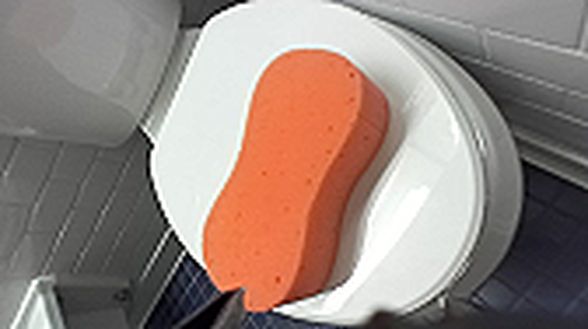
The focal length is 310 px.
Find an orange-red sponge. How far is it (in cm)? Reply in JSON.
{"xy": [295, 176], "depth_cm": 24.5}
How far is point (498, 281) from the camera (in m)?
0.565
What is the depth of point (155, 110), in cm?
55.7
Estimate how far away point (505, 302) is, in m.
0.552
